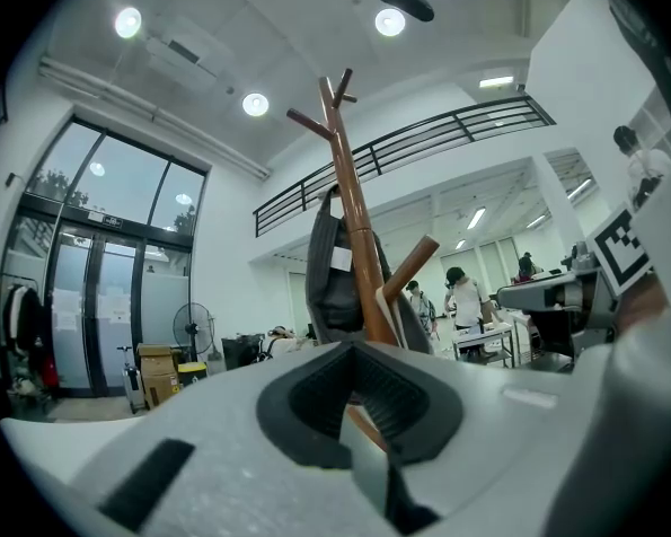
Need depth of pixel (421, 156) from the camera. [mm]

2043 millimeters.

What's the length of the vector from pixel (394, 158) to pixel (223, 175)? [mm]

3572 millimeters.

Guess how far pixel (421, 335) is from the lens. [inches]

7.5 inches.

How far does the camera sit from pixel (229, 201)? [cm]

324.6 centimeters.

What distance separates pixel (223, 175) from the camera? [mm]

3171 millimeters.

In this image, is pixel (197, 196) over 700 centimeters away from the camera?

No.

